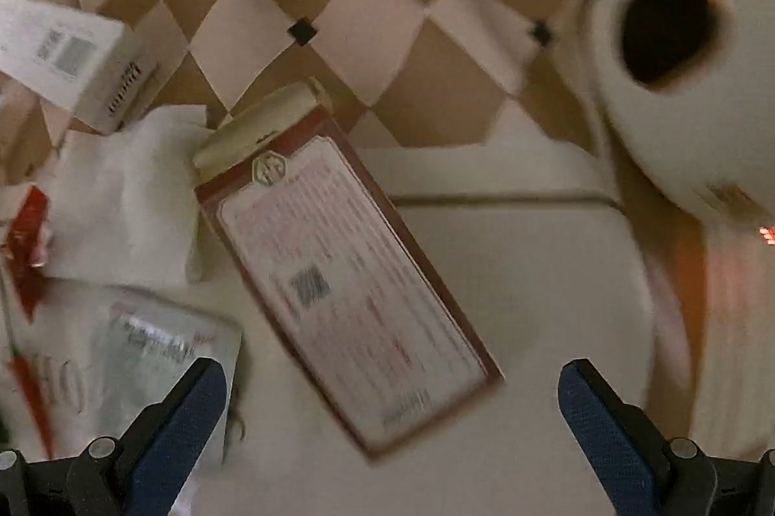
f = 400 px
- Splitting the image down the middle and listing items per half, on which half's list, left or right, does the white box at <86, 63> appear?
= left
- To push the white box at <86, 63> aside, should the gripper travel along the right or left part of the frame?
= left
